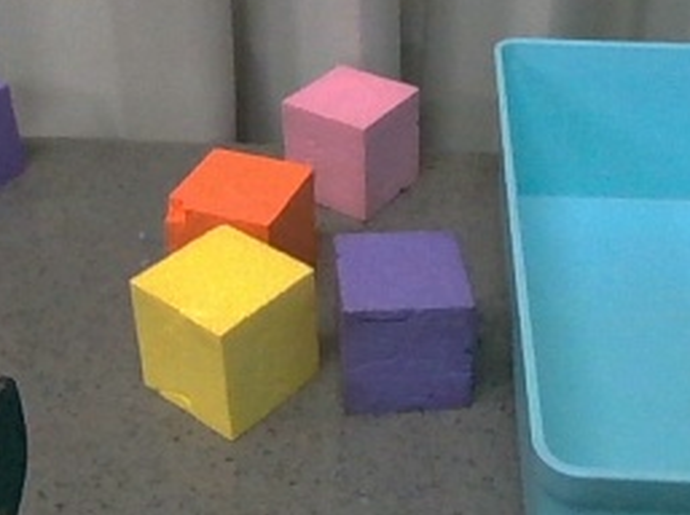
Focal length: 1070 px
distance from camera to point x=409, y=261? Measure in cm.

around 48.8 cm

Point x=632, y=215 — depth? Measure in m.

around 0.627 m

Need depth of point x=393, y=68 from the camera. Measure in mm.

around 684 mm

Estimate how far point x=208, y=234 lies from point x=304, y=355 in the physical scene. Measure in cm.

around 7.2 cm

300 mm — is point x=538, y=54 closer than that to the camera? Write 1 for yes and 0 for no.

0

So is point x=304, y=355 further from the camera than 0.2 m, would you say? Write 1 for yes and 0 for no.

1

